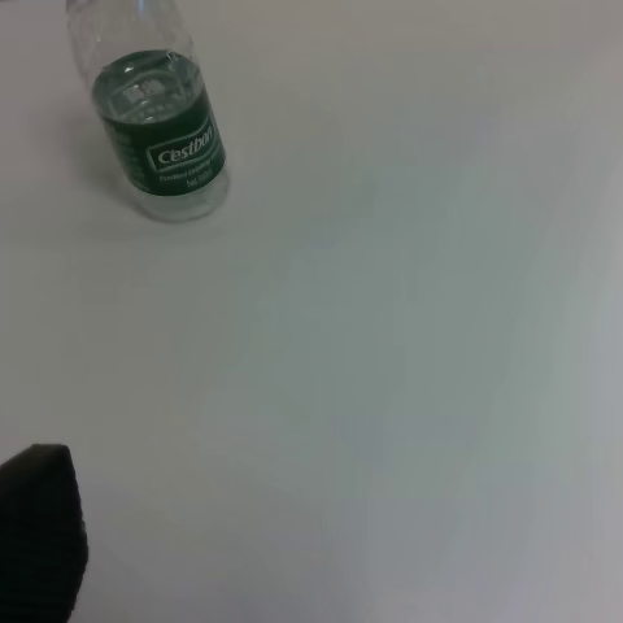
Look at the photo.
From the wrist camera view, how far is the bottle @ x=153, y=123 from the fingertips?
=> 338 mm
